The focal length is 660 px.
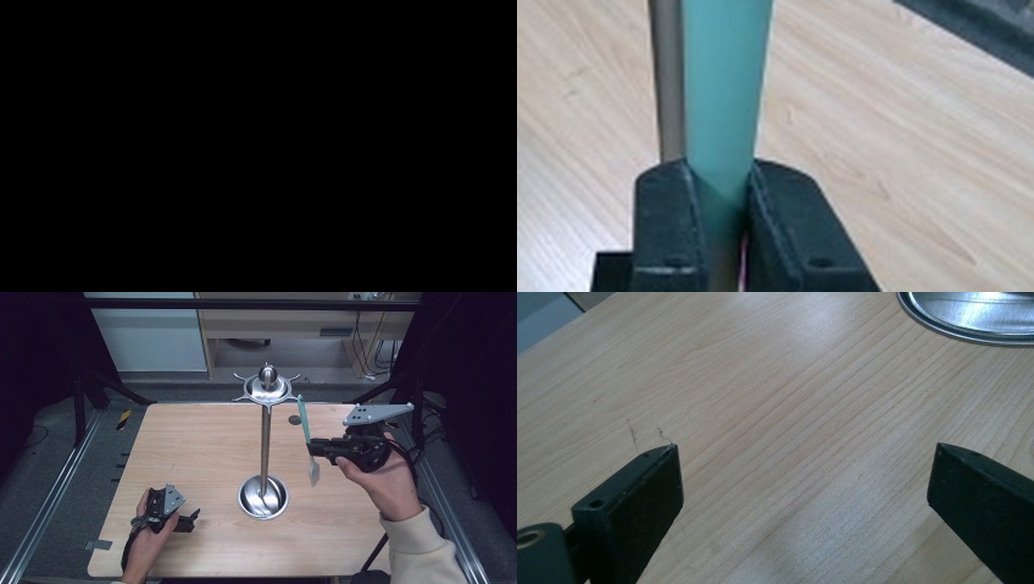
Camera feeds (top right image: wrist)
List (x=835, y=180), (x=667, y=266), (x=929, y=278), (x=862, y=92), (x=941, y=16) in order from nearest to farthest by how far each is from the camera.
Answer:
(x=667, y=266) → (x=929, y=278) → (x=835, y=180) → (x=862, y=92) → (x=941, y=16)

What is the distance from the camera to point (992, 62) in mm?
612

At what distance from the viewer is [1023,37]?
1.640 meters

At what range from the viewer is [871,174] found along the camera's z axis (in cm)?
51.5

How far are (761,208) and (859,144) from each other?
450 mm

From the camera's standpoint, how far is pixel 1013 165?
20.95 inches

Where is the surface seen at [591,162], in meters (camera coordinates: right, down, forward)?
(-0.143, 0.013, 0.502)

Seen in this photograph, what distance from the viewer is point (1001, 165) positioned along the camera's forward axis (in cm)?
53.1

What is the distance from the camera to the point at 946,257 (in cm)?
46.9

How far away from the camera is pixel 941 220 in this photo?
49.0 cm

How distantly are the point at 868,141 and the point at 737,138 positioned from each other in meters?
0.453

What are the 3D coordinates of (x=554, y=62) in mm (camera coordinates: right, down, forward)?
(-198, -76, 575)

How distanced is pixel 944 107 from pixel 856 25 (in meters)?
0.122

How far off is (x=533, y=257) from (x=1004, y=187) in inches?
13.56

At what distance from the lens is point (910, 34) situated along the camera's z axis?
0.633 m

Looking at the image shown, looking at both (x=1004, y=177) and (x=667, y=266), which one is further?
(x=1004, y=177)

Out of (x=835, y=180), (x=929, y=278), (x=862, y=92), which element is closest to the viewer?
(x=929, y=278)

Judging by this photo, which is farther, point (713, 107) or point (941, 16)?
point (941, 16)

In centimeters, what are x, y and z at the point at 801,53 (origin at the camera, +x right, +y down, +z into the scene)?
(2.1, -8.2, 60.6)

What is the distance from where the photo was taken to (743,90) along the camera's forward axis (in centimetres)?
8.8

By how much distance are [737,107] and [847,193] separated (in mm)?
418

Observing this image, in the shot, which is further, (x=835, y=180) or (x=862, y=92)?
(x=862, y=92)

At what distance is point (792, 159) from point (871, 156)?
0.060 meters
